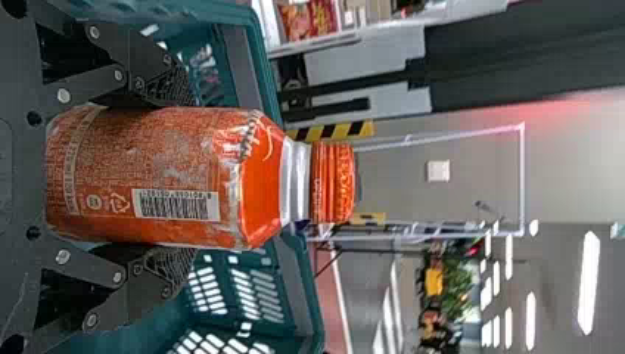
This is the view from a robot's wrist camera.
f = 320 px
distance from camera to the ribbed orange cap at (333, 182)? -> 14.3 centimeters
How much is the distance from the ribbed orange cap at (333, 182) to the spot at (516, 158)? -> 202.0 centimeters
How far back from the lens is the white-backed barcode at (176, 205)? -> 12.4 centimeters
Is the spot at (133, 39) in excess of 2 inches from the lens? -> yep
